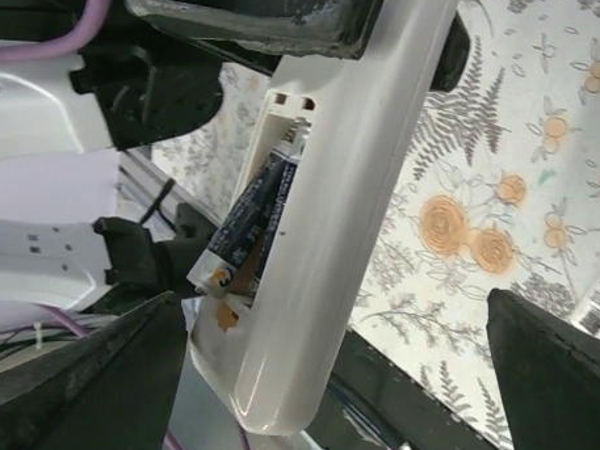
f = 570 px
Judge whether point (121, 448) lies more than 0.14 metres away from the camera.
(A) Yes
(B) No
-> (B)
